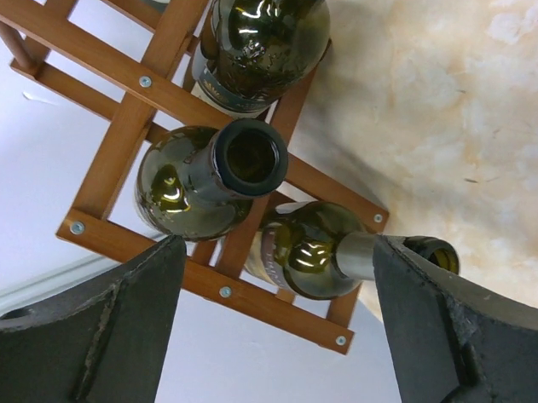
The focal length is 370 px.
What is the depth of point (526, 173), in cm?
19.8
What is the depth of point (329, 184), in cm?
29.3
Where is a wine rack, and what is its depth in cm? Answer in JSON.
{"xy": [17, 14], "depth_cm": 21.9}
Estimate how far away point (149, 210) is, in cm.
22.0
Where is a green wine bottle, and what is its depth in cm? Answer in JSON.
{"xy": [207, 169], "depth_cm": 13.9}
